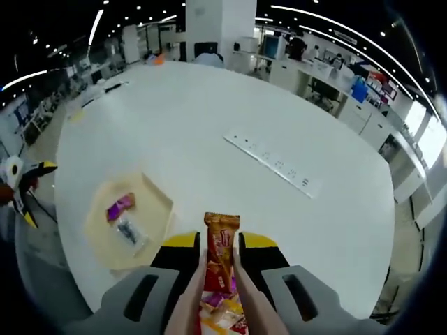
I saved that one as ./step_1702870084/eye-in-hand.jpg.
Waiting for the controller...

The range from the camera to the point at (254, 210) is 29.2 centimeters.
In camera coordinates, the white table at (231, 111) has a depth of 52.2 centimeters.
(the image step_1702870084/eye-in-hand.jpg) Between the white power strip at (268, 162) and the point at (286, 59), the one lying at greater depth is the point at (286, 59).
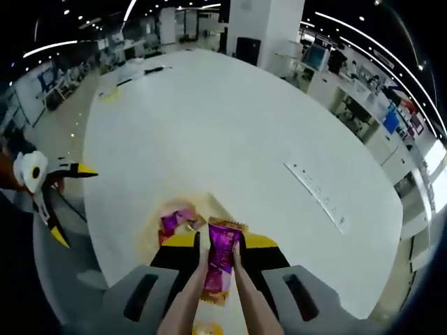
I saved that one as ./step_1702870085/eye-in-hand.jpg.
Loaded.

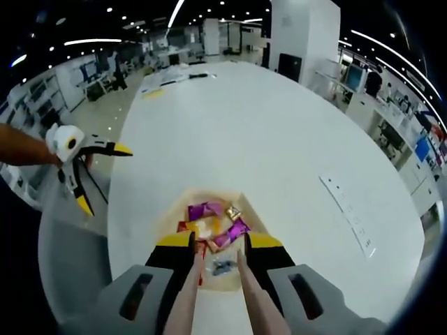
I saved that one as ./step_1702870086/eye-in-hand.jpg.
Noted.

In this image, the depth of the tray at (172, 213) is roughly 28.1 centimeters.
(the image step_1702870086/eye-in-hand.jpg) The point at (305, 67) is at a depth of 181.0 centimeters.
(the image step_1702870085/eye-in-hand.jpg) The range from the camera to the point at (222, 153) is 41.4 centimeters.
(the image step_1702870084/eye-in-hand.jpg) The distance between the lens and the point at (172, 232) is 25.4 centimeters.
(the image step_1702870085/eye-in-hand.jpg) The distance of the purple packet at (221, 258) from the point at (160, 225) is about 21.8 centimeters.
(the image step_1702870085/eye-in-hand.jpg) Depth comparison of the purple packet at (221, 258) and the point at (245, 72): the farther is the point at (245, 72).
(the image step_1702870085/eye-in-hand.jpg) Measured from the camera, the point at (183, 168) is 37.8 centimeters away.
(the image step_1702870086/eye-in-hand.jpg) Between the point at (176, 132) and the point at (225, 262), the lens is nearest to the point at (225, 262).
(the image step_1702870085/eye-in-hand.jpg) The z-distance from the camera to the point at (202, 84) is 66.8 centimeters.
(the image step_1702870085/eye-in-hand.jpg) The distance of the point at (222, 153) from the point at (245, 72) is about 75.0 centimeters.
